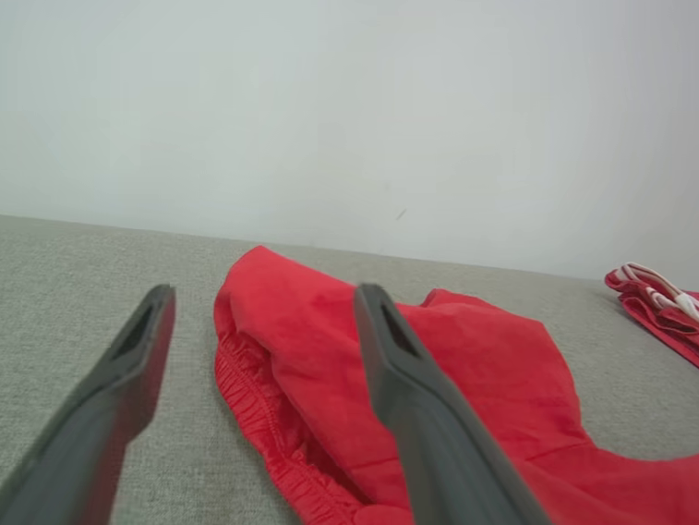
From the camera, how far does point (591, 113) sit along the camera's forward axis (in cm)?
61.9

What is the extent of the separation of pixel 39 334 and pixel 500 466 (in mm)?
247

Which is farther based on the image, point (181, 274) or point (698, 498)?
point (181, 274)

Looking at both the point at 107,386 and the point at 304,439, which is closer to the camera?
the point at 107,386

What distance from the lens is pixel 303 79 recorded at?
495 millimetres

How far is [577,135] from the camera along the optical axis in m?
0.628

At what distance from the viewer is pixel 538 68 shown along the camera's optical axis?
1.877 feet

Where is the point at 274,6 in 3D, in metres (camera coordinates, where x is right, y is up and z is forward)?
(-0.076, 0.267, 0.454)

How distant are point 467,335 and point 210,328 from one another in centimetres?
14.4

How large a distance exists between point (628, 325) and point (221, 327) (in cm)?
38.0

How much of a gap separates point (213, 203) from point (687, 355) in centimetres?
47.3

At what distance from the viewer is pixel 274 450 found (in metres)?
0.195

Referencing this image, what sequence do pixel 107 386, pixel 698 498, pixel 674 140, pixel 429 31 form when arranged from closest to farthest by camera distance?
pixel 107 386 < pixel 698 498 < pixel 429 31 < pixel 674 140

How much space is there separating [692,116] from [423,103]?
0.380 metres

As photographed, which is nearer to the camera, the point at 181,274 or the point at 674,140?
the point at 181,274

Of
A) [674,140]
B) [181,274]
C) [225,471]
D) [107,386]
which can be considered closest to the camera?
[107,386]

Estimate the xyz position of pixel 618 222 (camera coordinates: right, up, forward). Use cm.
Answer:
(37.6, 5.8, 71.4)

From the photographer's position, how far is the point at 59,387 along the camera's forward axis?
0.648 feet

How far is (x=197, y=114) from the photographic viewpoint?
1.565 feet

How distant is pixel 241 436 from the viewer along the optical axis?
8.15 inches

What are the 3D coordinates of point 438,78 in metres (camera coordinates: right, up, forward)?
(0.100, 0.213, 0.541)

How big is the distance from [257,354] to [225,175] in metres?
0.353

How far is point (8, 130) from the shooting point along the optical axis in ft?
1.387
